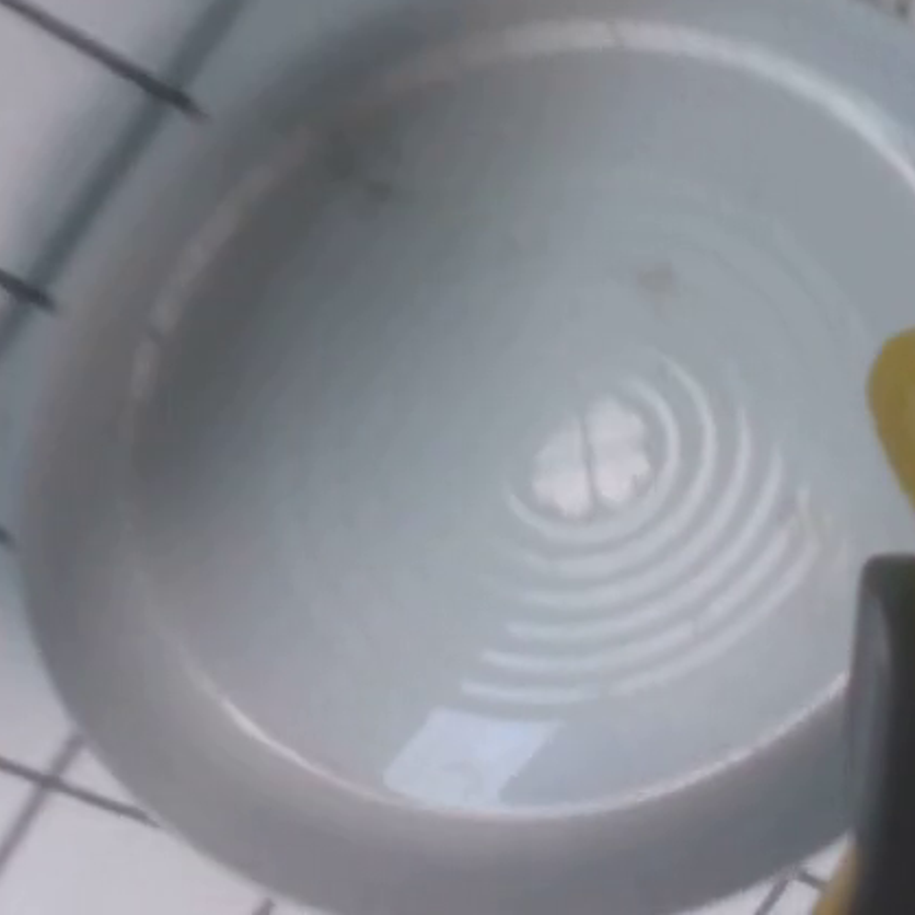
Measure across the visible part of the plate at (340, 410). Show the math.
Actual size ≈ 18.2 cm
Edges: (232, 868), (860, 4)
Size in the image = √((860 - 232)² + (868 - 4)²) = 1068 px
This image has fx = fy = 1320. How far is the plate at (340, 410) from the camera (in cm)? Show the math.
Depth = focal length × actual size / size in the image = 1320 × 18.2 / 1068 = 22.5 cm
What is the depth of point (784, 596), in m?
0.26
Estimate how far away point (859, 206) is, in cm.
24.1
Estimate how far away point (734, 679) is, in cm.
26.0
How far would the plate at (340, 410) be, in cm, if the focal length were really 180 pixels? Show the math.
Depth = focal length × actual size / size in the image = 180 × 18.2 / 1068 = 3.1 cm
